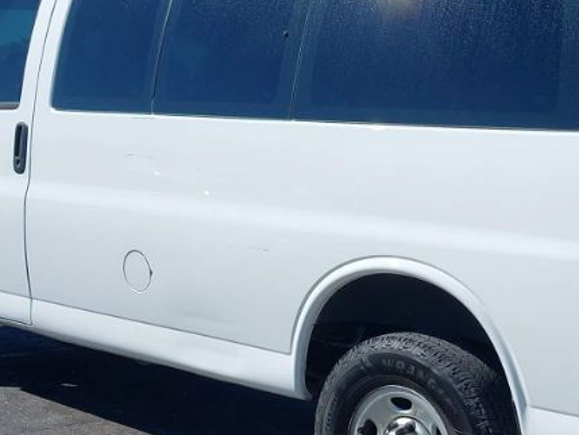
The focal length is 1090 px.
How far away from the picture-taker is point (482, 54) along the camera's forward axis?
12.4 ft

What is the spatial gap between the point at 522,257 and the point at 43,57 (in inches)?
117

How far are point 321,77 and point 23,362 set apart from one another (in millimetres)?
3737

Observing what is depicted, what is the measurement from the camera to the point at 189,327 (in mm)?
4754

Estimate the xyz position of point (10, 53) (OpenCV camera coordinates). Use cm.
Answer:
(-145, -85, 585)

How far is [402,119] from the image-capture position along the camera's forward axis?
396 centimetres

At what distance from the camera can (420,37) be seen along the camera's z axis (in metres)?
3.99

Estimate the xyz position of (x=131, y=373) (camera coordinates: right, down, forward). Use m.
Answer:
(-0.98, 0.98, 6.86)

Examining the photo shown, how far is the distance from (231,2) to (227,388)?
8.90 feet

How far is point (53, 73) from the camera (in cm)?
550

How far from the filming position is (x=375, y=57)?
410cm

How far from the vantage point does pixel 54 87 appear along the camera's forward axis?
216 inches

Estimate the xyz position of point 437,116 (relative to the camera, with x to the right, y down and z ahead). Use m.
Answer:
(0.53, -0.36, 3.85)

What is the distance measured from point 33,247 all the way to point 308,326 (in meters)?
1.83

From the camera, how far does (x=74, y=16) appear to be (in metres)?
5.52

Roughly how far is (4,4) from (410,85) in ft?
9.68

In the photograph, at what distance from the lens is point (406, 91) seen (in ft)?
13.0

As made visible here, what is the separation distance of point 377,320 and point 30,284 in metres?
2.12
